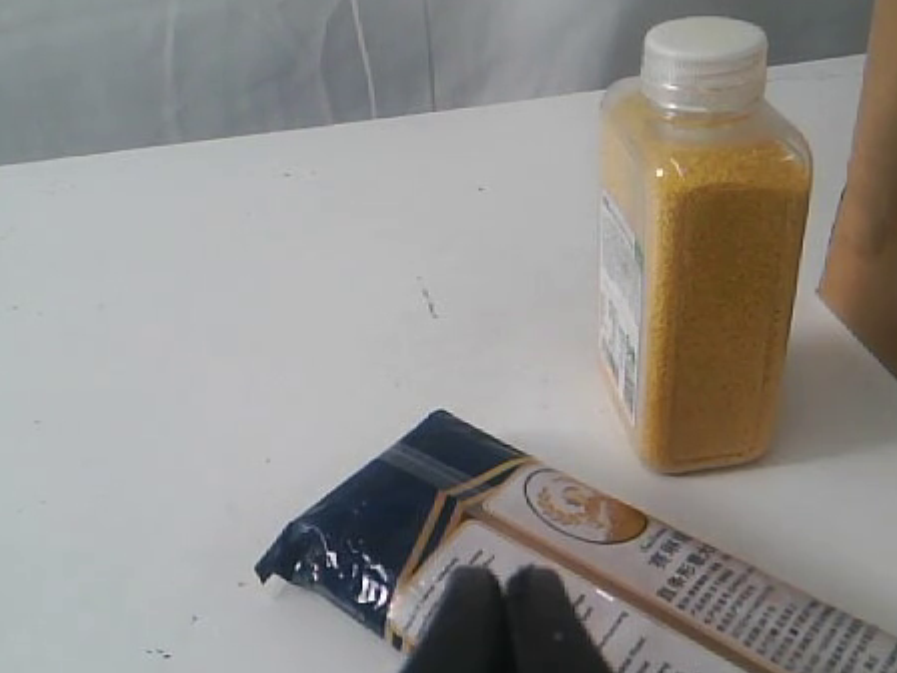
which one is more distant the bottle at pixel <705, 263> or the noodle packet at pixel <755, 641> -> bottle
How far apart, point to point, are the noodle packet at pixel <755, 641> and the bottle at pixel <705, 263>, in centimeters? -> 12.0
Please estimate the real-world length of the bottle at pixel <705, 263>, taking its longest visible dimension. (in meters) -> 0.162
